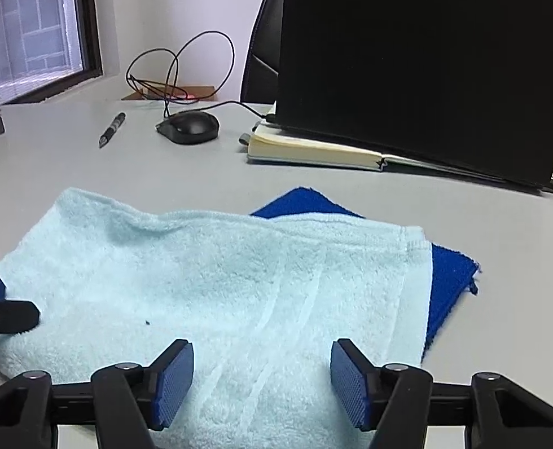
camera-to-notebook at x=315, y=150 distance:
43.5 cm.
real distance the open black laptop at x=422, y=57 to the dark blue cloth at x=451, y=277:
23.3 cm.
direct distance the light blue towel at x=208, y=289–pixel x=157, y=272:
3.8 cm.
viewer distance to the light blue towel at x=208, y=289:
22.9 cm.
depth separation pixel x=404, y=434 to the dark blue cloth at x=451, y=277:
18.9 cm.
farther object (the open black laptop at x=422, y=57 | pixel x=170, y=35):
Pixel x=170, y=35.
